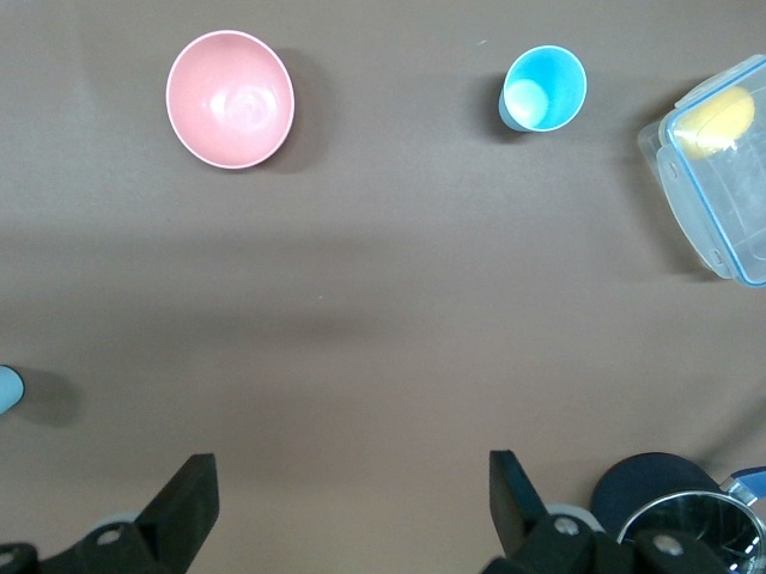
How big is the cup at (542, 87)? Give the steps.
True span ≈ 8.3 cm
Edge pixels: (542, 46), (542, 130)
Span in pixels = 130 − 46 = 84 px
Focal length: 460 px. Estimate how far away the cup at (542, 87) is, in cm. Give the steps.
Distance = focal length × true span ÷ span in pixels = 460 × 8.3 ÷ 84 = 45.5 cm
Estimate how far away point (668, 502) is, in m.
0.505
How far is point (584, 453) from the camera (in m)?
0.589
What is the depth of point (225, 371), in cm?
59.0
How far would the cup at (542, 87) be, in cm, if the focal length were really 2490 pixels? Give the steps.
Distance = focal length × true span ÷ span in pixels = 2490 × 8.3 ÷ 84 = 246.0 cm
